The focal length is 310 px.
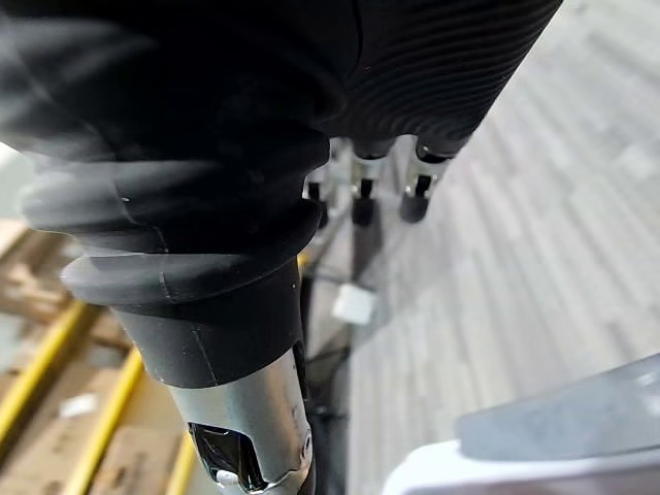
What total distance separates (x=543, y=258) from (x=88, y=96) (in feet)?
3.20

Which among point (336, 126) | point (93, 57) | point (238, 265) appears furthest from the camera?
point (336, 126)

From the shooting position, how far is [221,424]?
78 mm

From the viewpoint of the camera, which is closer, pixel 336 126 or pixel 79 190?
pixel 79 190

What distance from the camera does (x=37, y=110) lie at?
0.144 ft

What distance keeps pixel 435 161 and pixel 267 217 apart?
0.318 ft

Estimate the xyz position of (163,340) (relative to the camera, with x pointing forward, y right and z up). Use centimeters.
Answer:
(6.6, -3.4, -1.7)

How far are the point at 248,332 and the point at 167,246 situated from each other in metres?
0.03

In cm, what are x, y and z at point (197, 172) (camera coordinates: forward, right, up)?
(5.1, -2.0, 1.5)

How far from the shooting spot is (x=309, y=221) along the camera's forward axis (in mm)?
71

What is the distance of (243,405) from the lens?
0.257 feet

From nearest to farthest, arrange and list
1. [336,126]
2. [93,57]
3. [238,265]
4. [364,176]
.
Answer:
[93,57]
[238,265]
[336,126]
[364,176]

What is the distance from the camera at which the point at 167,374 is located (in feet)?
0.24

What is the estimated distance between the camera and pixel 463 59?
0.06 meters

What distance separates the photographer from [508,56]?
0.217 feet

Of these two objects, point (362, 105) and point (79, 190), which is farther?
point (362, 105)

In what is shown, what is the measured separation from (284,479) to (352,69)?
10.6 centimetres

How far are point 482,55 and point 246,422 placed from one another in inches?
3.96

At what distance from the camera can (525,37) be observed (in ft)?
0.21

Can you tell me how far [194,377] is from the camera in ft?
0.24

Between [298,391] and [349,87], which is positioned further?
[298,391]

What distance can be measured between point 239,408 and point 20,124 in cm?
7.1

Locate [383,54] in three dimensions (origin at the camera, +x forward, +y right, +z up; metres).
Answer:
(0.060, 0.012, 0.040)
